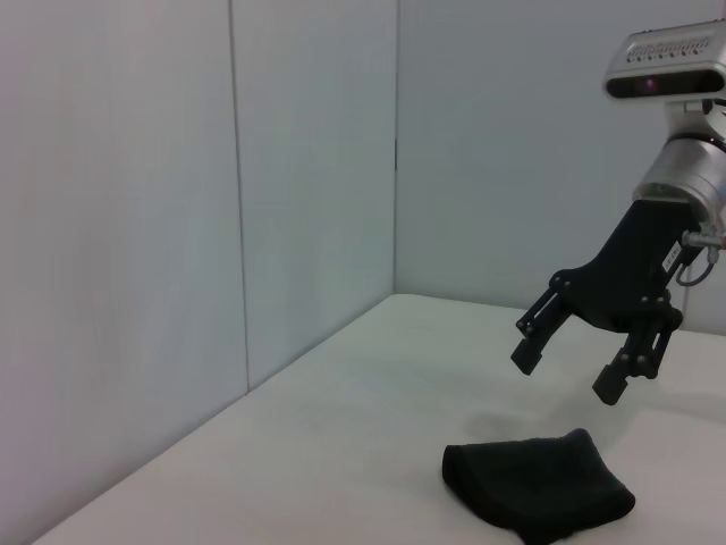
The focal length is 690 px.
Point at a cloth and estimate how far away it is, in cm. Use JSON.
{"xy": [542, 488], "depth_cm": 51.9}
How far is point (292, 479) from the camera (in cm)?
55.3
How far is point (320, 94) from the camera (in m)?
0.755
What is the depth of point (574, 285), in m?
0.517
